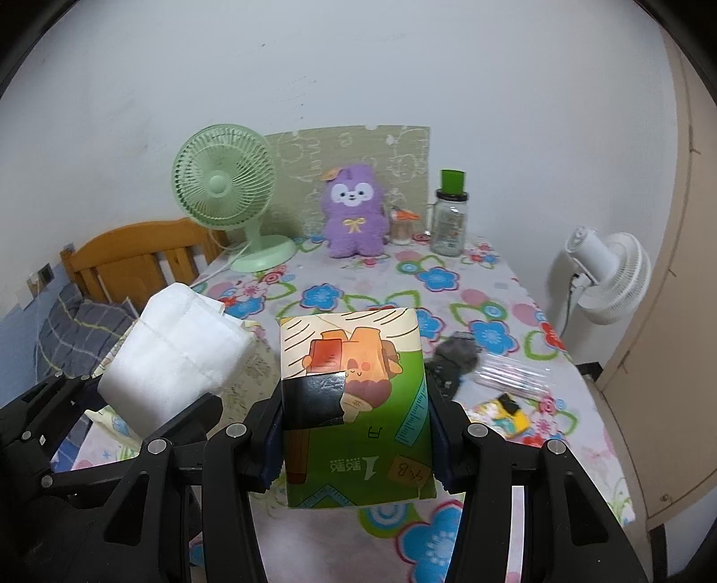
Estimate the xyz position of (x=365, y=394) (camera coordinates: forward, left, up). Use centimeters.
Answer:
(8.8, -0.3, -2.9)

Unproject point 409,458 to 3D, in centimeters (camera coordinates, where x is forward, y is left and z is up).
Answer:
(8.1, -1.8, -5.0)

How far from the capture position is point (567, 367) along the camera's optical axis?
308 millimetres

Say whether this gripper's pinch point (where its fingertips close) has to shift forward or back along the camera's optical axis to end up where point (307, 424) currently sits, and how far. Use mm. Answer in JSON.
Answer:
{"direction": "back", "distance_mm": 45}

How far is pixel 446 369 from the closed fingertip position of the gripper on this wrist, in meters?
0.192

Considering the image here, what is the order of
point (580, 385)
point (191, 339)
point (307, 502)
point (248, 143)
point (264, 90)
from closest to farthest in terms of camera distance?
point (307, 502) < point (191, 339) < point (580, 385) < point (248, 143) < point (264, 90)

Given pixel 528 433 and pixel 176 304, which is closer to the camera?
pixel 176 304

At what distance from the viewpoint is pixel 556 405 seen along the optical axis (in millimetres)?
263

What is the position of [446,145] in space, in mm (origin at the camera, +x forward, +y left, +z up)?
(569, -221, 395)

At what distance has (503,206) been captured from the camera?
644 millimetres

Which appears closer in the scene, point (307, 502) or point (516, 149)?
point (307, 502)

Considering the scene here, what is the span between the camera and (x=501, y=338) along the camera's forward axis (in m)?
0.370

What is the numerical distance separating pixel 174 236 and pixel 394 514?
0.859 meters

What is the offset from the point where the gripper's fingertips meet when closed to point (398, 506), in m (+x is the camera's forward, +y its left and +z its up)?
(0.073, -0.037, -0.145)

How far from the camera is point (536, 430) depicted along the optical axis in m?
0.243

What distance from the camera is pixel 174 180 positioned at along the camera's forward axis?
0.414 meters

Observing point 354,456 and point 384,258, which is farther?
point 384,258

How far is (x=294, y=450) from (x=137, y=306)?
3.771 ft

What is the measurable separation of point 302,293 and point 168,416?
0.397 meters

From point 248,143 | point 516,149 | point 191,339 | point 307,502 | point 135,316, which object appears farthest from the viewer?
point 135,316

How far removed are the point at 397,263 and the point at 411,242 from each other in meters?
0.121

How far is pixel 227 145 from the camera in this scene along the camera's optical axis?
0.396 meters

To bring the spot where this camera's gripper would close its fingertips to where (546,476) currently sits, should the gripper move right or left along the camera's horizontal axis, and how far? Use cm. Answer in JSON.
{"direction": "right", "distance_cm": 5.0}

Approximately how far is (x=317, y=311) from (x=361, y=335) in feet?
1.183

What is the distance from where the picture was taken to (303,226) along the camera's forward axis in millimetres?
714

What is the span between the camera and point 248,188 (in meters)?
0.449

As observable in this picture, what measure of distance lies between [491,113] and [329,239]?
52.4cm
